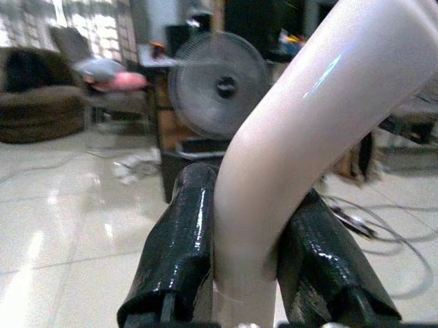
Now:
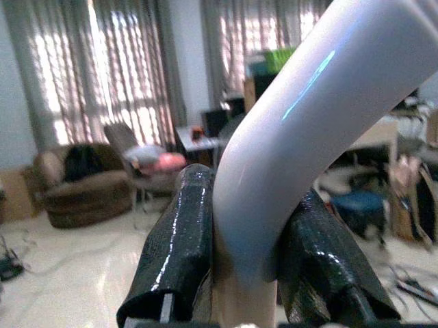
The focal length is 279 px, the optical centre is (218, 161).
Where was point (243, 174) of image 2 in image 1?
moved
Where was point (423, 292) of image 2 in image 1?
[345, 218]
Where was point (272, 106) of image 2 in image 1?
on the gripper
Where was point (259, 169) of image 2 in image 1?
moved
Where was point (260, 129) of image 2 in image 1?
moved
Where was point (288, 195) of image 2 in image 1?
on the gripper
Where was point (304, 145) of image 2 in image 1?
moved
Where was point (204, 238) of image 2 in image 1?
on the gripper
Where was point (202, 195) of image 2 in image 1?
on the gripper
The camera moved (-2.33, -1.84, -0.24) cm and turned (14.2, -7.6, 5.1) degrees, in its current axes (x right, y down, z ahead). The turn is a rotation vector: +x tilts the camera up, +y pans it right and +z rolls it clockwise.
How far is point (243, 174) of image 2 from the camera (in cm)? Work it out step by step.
Match in image 1: it moved, so can't triangulate
Depth by eye ≈ 6.4 cm
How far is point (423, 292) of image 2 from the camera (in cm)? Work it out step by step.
Match in image 1: (345, 218)
Lens distortion: small
With the camera's turn undone = (345, 218) rotated by (-14.2, 7.6, -5.1) degrees = (416, 288)
Parallax in x = 416 - 423 = -7 px, too small to triangulate
Depth by eye ≈ 105.0 cm
